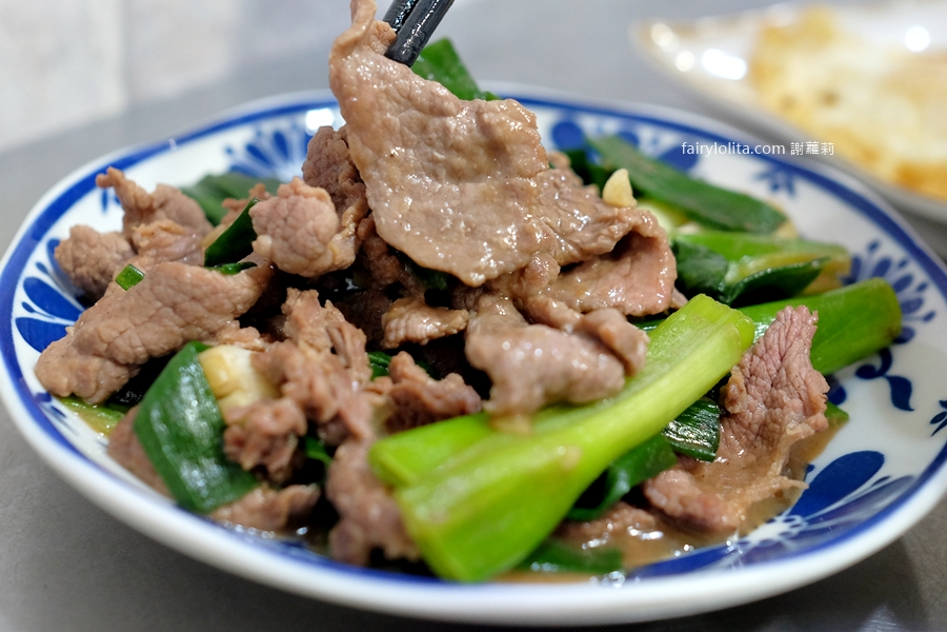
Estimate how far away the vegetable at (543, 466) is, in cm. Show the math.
Edges: (394, 498), (753, 336)
Physical size ≈ 7.3 cm
Size in pixels = √((753 - 394)² + (498 - 336)²) = 394 px
Focal length ≈ 920 px
Distance from the camera = focal length × physical size / size in pixels = 920 × 7.3 / 394 = 17.0 cm
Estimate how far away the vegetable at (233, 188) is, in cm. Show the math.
Edges: (207, 219), (278, 180)
Physical size ≈ 2.2 cm
Size in pixels = √((278 - 207)² + (219 - 180)²) = 81 px
Distance from the camera = focal length × physical size / size in pixels = 920 × 2.2 / 81 = 25.0 cm
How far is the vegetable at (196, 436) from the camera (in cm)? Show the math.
Edges: (177, 352), (232, 502)
Physical size ≈ 2.8 cm
Size in pixels = √((232 - 177)² + (502 - 352)²) = 160 px
Distance from the camera = focal length × physical size / size in pixels = 920 × 2.8 / 160 = 16.1 cm
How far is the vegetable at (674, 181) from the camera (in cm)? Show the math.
Edges: (587, 141), (780, 226)
Physical size ≈ 6.2 cm
Size in pixels = √((780 - 587)² + (226 - 141)²) = 211 px
Distance from the camera = focal length × physical size / size in pixels = 920 × 6.2 / 211 = 27.0 cm
